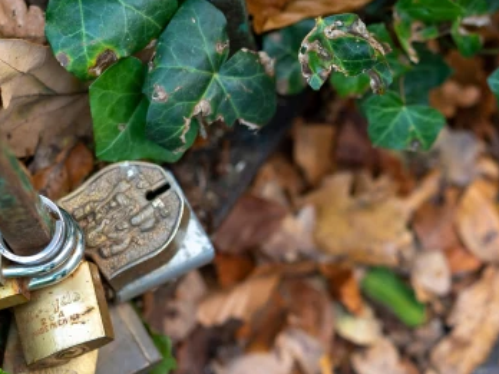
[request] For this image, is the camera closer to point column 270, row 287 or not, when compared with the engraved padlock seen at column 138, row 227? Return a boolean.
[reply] False
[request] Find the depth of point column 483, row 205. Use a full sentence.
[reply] As far as I can tell, point column 483, row 205 is 0.736 metres from the camera.
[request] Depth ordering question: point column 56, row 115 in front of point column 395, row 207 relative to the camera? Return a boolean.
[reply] True
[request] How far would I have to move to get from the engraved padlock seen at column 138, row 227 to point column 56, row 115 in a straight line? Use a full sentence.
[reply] A string stretched from the engraved padlock seen at column 138, row 227 to point column 56, row 115 would measure 0.083 metres.
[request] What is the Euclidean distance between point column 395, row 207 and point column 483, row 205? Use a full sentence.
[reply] The vector from point column 395, row 207 to point column 483, row 205 has a length of 0.053 metres.
